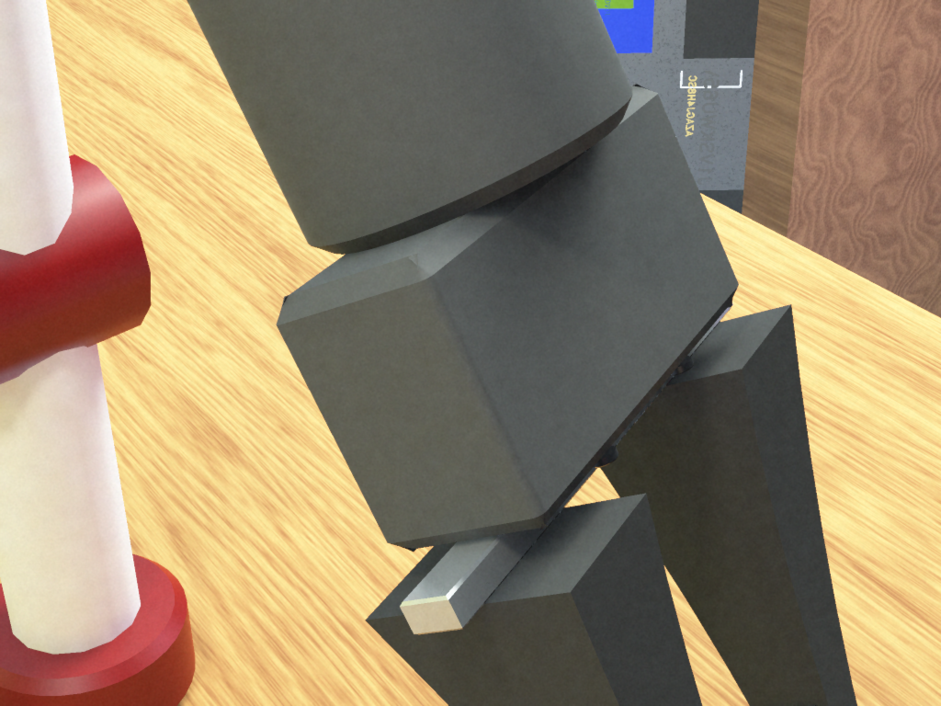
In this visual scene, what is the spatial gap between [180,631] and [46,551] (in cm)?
6.3

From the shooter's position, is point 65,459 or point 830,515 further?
point 830,515

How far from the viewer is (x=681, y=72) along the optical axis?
8.094 feet

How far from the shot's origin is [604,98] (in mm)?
243

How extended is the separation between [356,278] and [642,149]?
7.2 centimetres

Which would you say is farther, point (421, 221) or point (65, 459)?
point (65, 459)

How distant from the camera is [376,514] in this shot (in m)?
0.248

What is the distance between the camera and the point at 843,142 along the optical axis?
5.616 ft

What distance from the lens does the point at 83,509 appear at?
50.6 centimetres

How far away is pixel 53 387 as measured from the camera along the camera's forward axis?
480mm

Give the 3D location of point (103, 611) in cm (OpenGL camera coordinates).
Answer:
(-12.6, -8.9, -52.9)

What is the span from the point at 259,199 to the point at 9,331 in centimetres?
47.7

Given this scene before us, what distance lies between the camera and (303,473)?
679mm

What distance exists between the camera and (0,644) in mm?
536

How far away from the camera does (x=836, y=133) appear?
5.573ft

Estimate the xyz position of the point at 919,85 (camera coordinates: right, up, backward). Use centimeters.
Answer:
(50.9, 30.3, -174.5)

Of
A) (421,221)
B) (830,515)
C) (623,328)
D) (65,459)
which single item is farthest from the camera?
(830,515)

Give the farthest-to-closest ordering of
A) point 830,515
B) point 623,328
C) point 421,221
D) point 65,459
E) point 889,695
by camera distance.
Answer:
1. point 830,515
2. point 889,695
3. point 65,459
4. point 623,328
5. point 421,221

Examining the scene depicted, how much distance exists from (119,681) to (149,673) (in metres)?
0.012

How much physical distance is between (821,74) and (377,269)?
4.902ft

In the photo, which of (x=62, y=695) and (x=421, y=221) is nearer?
(x=421, y=221)

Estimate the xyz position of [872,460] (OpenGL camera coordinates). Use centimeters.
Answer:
(17.8, -4.7, -68.1)

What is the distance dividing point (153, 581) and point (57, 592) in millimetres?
52
